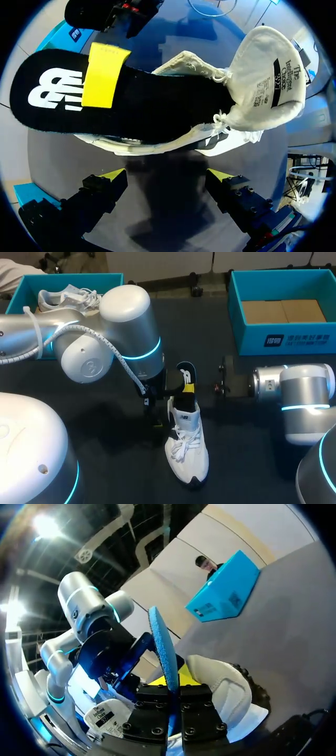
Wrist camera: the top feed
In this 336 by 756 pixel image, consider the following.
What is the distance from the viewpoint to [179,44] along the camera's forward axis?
0.712ft

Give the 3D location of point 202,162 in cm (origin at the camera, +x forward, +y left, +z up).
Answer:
(17.5, -6.1, -5.6)

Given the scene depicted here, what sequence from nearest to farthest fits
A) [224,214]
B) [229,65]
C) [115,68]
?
[115,68], [224,214], [229,65]

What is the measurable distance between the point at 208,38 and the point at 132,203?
0.447 metres

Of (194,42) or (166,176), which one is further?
(194,42)

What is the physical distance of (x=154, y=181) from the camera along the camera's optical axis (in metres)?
0.169

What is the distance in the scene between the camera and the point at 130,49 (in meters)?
0.213

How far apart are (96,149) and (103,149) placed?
0.65 inches

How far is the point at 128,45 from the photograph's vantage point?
0.216 metres

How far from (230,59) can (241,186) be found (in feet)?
0.963

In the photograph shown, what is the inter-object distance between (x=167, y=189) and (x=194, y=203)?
5.9 cm

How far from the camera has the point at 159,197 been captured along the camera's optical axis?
0.539 feet

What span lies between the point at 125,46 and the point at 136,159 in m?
0.275

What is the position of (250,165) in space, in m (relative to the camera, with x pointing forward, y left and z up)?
(0.174, -0.173, -0.076)

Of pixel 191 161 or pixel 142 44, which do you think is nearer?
pixel 191 161

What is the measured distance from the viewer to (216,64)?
209 mm

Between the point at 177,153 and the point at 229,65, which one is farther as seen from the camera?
the point at 229,65

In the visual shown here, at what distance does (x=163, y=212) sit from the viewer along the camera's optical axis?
15.9 centimetres

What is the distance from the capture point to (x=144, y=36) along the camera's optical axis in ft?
0.730

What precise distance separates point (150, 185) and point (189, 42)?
33.6cm

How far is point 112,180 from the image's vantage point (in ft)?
0.260

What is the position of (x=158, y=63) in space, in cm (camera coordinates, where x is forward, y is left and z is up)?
(20.5, 1.7, 13.6)

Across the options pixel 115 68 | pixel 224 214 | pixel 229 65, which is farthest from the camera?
pixel 229 65
